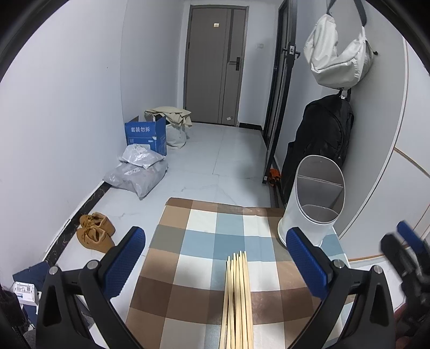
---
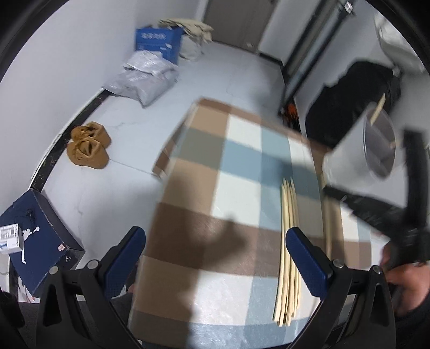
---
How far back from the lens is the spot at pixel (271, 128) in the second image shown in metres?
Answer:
0.29
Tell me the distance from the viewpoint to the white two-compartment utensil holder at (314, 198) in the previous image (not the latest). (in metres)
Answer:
0.28
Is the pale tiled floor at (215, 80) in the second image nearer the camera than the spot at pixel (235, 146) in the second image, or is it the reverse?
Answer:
spot at pixel (235, 146) in the second image
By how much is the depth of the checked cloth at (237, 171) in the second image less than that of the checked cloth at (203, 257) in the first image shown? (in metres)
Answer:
0.06
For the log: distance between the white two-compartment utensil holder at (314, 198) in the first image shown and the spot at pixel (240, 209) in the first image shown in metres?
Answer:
0.18
